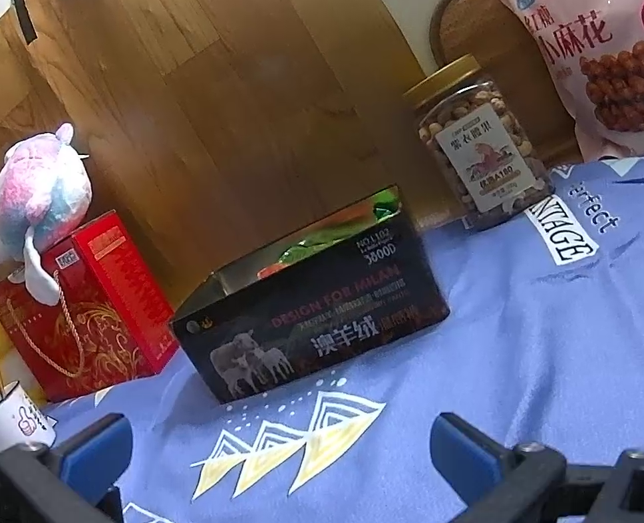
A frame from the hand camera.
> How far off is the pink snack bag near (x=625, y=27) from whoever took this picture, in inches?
12.9 in
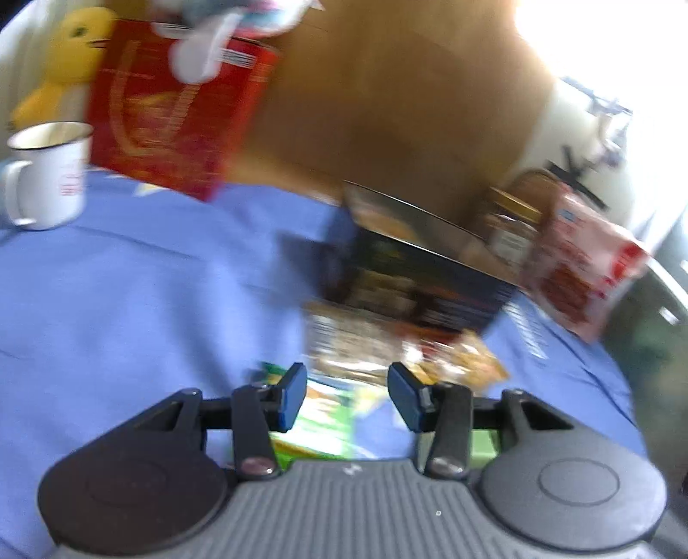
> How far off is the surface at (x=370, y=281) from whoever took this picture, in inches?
10.2 in
